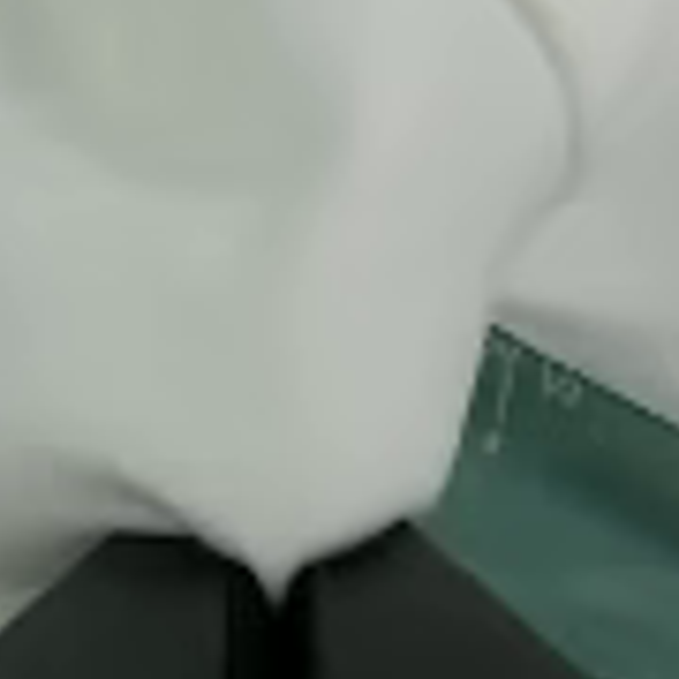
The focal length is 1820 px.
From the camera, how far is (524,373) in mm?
355

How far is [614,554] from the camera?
14.42 inches

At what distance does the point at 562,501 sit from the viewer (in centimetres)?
36.1

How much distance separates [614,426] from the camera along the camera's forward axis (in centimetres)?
36.3

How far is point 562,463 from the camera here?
36.0 centimetres

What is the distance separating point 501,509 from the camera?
0.356 m
